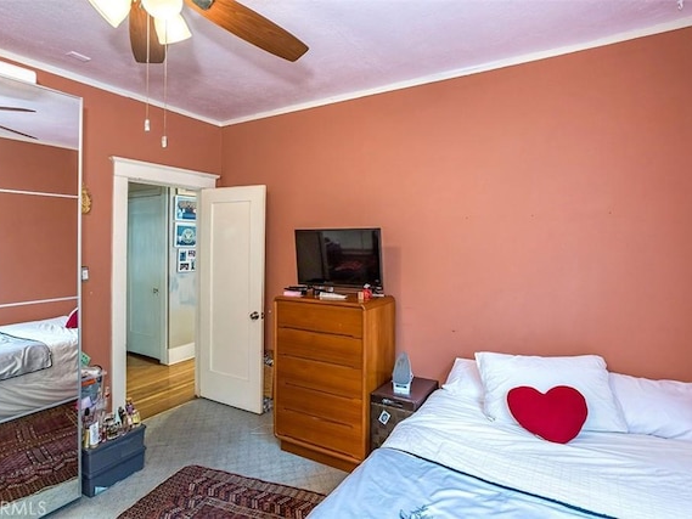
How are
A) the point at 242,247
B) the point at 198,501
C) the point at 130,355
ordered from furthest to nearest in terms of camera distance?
the point at 130,355, the point at 242,247, the point at 198,501

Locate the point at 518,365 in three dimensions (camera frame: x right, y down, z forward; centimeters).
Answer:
(99, 60, 224)

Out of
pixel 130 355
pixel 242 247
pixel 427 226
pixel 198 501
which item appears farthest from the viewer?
pixel 130 355

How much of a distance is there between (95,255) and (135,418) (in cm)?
125

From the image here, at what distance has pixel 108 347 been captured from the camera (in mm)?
3157

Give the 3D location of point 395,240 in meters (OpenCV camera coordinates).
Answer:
(0.38, -0.15, 3.02)

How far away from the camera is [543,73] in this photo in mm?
2490

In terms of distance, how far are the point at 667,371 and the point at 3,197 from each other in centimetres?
386

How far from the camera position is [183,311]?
515 centimetres

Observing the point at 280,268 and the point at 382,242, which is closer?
the point at 382,242

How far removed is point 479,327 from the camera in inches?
106

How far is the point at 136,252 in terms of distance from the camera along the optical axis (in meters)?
5.31

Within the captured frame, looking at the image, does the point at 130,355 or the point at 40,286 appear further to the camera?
the point at 130,355

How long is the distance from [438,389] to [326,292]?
3.48ft

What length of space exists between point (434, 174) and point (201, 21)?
1724 mm

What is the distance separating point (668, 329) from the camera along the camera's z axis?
86.0 inches

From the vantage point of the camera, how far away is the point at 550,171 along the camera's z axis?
2470 millimetres

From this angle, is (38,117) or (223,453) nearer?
(38,117)

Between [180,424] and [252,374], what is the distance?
685 mm

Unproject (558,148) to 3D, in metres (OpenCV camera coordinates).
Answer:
(1.33, -0.69, 2.45)

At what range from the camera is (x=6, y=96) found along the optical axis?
2.26m

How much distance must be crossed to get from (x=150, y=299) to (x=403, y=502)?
4.61 meters

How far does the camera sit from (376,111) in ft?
10.1
